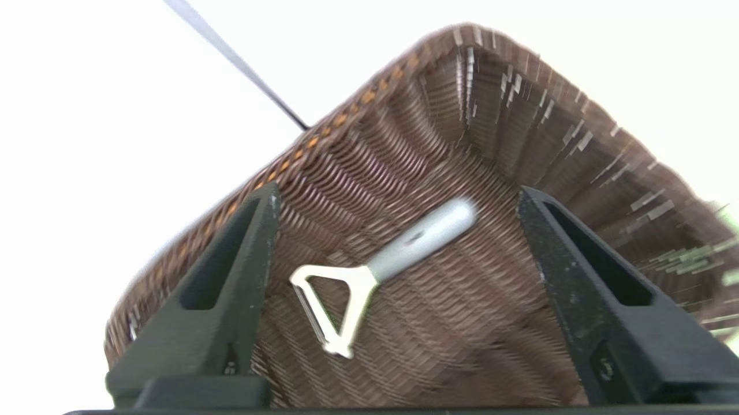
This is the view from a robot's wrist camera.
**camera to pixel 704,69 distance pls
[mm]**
270 millimetres from the camera.

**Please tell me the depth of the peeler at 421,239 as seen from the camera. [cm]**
Its depth is about 27.4 centimetres.

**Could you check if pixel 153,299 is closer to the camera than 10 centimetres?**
nope

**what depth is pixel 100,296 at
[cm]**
Somewhere near 23.9 centimetres.

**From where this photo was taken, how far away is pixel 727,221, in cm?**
Somewhere near 15.6 centimetres.

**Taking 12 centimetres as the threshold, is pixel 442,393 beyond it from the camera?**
yep

